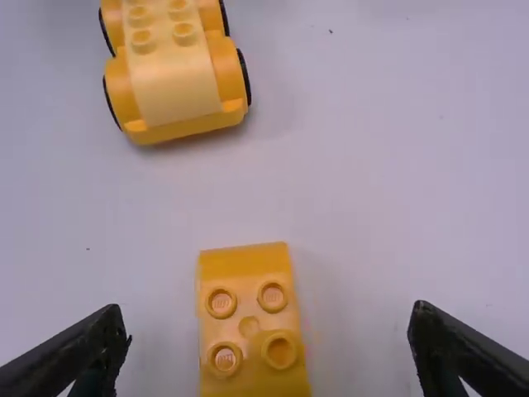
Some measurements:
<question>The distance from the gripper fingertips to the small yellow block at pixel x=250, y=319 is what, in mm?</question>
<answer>5</answer>
